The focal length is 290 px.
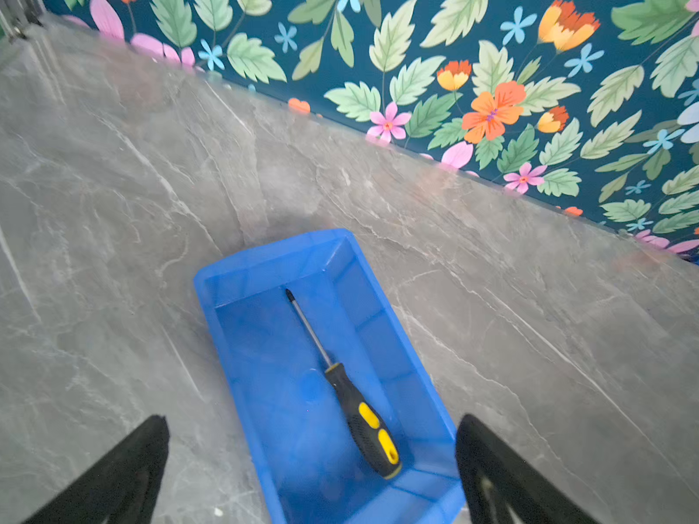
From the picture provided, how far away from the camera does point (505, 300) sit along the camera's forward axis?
0.384 metres

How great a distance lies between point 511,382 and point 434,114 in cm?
33.5

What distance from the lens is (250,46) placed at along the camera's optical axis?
0.361 meters

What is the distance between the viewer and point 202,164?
0.975ft

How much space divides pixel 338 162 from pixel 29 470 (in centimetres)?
37.4

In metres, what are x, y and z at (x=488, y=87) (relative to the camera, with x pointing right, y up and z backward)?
(0.177, 0.212, -0.407)

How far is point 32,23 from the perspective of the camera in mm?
315

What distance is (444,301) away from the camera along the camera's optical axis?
0.344 metres

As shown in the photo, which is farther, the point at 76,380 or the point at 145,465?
the point at 76,380

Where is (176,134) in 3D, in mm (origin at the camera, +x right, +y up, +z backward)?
(-190, 131, -301)

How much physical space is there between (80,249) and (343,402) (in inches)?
9.73

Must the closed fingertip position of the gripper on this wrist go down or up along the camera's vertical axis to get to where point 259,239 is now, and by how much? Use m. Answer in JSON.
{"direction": "up", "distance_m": 0.072}

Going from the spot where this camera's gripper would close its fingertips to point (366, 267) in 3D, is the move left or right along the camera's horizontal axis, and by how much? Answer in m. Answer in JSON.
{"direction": "right", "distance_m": 0.025}

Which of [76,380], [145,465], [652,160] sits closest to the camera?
[145,465]

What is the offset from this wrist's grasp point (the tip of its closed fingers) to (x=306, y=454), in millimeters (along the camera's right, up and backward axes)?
(-20, -85, -126)

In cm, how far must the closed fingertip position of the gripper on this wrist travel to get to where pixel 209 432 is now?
15.3

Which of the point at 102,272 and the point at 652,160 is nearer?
the point at 102,272

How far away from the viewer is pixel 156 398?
0.195 m

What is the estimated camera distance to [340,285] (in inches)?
11.00

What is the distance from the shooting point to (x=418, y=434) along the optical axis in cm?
24.0

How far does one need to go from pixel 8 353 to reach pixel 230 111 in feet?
0.995

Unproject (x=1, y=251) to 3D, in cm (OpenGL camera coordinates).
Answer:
(-26.7, 0.8, -19.2)

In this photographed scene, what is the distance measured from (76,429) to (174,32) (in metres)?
0.416

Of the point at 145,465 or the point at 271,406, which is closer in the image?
the point at 145,465

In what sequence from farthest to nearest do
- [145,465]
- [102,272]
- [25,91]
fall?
[25,91], [102,272], [145,465]

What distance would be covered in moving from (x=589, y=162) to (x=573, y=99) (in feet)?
0.382

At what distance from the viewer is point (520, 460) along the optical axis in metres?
0.076
